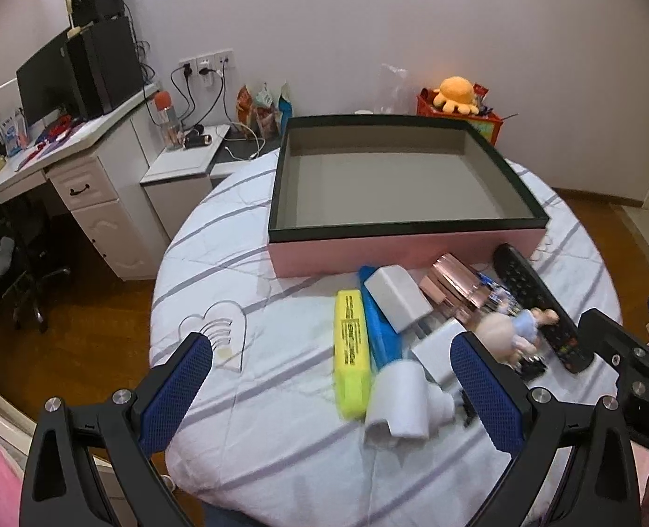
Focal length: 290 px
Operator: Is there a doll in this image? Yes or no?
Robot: Yes
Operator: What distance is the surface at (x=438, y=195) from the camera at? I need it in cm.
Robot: 33.6
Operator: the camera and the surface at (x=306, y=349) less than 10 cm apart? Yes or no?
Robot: No
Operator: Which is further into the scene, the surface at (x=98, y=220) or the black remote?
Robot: surface at (x=98, y=220)
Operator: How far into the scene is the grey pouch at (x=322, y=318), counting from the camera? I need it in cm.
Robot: Can't see any grey pouch
